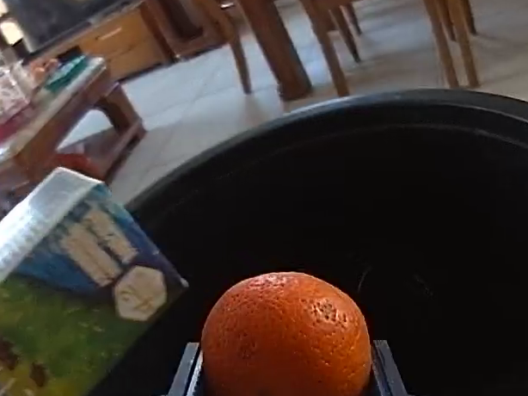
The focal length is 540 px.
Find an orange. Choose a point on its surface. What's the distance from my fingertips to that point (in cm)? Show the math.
Where the fingertips would meet: pixel (284, 383), depth ≈ 12.9 cm
Orange: pixel (284, 340), depth ≈ 10.6 cm
Ahead = object depth − fingertip depth = 10.6 − 12.9 = -2.3 cm
Right of the fingertips ≈ 0.0 cm
Down from the fingertips ≈ -1.5 cm
Total distance = √(ahead² + right² + down²) = √((-2.3)² + 0.0² + (-1.5)²) = 2.7 cm
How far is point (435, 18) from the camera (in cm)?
160.5
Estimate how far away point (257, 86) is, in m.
2.354
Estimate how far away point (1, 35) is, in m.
3.637
